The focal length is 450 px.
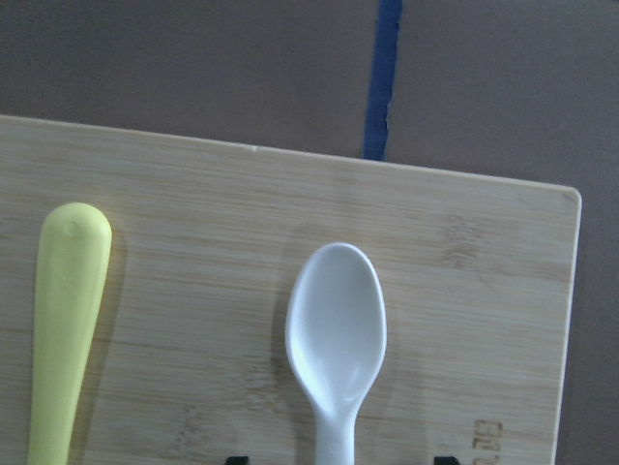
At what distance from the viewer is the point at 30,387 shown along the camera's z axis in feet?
0.500

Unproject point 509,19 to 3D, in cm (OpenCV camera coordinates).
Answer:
(7.9, -8.6, 17.9)

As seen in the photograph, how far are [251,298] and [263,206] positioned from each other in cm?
3.2

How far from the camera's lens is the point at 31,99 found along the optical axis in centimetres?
17.0

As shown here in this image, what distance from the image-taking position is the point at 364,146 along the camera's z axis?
175mm

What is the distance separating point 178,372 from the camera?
15.5cm

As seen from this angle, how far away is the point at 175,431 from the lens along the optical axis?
0.154 metres

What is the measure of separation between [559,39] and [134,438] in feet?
0.719

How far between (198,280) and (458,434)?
0.106 metres

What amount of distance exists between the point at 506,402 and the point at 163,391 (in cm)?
12.0

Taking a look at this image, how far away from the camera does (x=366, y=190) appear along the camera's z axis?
0.160 meters

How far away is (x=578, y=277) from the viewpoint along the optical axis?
175 millimetres

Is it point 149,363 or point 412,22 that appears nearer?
point 149,363

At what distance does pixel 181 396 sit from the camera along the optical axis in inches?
6.10

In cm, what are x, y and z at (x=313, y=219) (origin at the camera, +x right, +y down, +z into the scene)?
(0.1, -0.6, 15.9)

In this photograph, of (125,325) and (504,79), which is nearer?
(125,325)

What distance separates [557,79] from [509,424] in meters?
0.133

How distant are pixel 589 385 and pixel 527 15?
0.147 metres

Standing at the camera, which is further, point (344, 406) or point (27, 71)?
point (27, 71)

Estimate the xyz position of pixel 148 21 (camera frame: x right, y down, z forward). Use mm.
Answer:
(-62, -82, 173)

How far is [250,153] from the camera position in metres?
0.159
